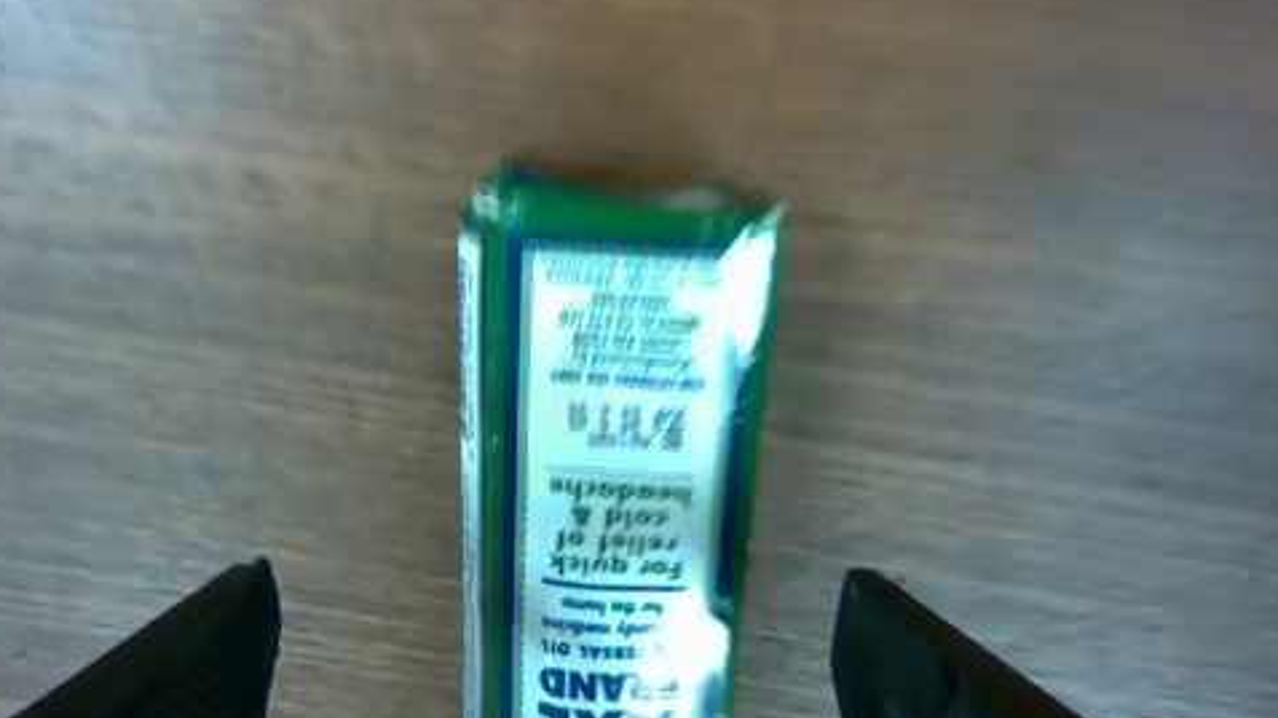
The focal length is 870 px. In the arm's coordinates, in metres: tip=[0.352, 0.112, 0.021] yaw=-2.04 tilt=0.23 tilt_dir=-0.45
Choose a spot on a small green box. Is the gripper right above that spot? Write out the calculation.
Small green box: at (614, 451)
Going straight down, the gripper lands at: (553, 587)
Error right in the picture ≈ 0.007 m
Error up in the picture ≈ 0.017 m
Picture right, in the arm's axes = (cos(yaw), sin(yaw)) = (cos(-2.04), sin(-2.04)) = (-0.452, -0.892)
Picture up, in the arm's axes = (-sin(yaw), cos(yaw)) = (0.892, -0.452)
Move = error right · picture right + error up · picture up = 0.007 · (-0.452, -0.892) + 0.017 · (0.892, -0.452) = (0.012, -0.014) m
New position = tip + move = (0.352, 0.112) + (0.012, -0.014) = (0.364, 0.098) m
Length of the move = √(0.012² + (-0.014)²) = 0.018 m
Lined up (within 0.02 m)? 0.018 < 0.02, so yes
